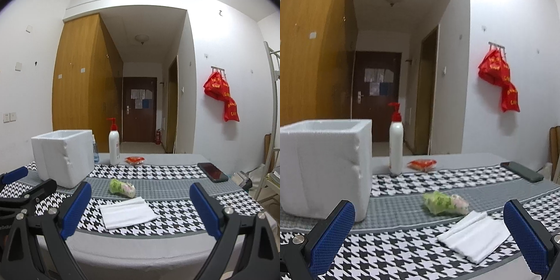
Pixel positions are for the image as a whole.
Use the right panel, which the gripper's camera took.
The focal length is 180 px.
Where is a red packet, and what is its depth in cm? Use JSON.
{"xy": [422, 164], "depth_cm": 54.6}
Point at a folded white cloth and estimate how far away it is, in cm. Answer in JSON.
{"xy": [475, 234], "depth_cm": 26.9}
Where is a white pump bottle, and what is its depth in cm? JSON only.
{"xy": [396, 147], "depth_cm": 48.7}
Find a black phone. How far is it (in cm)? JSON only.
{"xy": [522, 172], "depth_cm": 54.3}
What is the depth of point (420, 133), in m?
3.09
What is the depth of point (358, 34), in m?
3.21
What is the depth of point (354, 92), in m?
3.55
